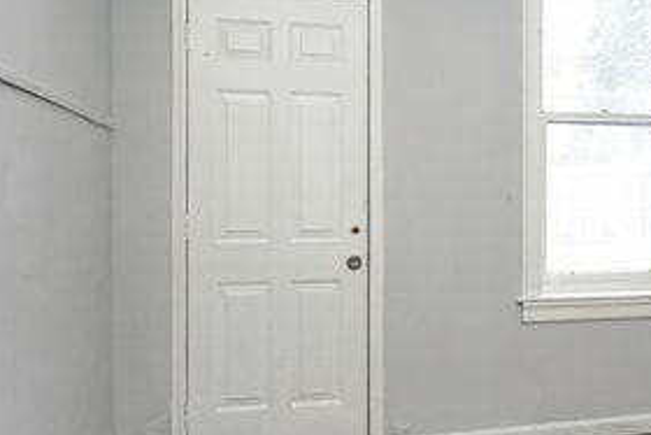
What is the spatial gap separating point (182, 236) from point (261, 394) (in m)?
0.79

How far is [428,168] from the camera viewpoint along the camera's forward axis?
323 centimetres

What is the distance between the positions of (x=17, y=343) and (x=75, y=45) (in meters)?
1.10

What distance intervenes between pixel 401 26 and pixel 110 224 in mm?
1562

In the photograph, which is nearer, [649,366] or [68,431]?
[68,431]

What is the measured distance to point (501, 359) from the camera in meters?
3.28

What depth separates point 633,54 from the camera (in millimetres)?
3455

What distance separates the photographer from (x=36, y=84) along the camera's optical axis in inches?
79.3

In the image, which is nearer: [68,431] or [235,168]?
[68,431]

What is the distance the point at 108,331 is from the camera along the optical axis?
3.04 meters

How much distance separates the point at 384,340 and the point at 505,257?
28.0 inches

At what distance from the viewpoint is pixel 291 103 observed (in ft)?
10.4

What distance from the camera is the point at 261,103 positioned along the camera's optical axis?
3.16 m

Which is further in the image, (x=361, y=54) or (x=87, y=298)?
(x=361, y=54)

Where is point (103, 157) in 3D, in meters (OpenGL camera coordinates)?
(-0.88, 0.25, -2.95)

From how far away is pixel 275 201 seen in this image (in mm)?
3183

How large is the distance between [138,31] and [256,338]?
4.74ft

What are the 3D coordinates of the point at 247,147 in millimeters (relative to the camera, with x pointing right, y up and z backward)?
(-330, 318, -3163)

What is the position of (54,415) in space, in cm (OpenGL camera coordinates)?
(-79, -59, -223)

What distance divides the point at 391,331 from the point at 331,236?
1.74 feet

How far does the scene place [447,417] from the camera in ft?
10.7
